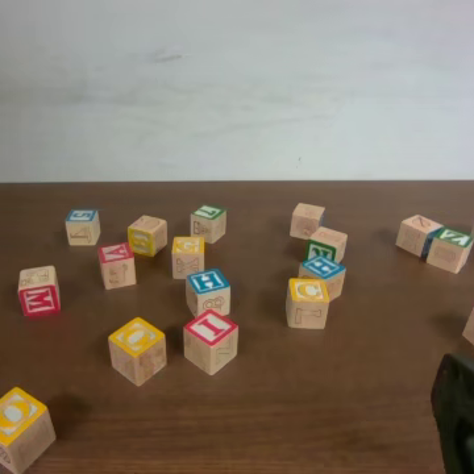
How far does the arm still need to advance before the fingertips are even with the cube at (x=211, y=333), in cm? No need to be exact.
18 centimeters in the pointing direction.
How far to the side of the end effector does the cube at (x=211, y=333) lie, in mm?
11 millimeters right to line up with the cube at (x=211, y=333).
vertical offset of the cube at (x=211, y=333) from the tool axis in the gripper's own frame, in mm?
The up/down offset of the cube at (x=211, y=333) from the tool axis, in the gripper's own frame, is 128 millimeters down.
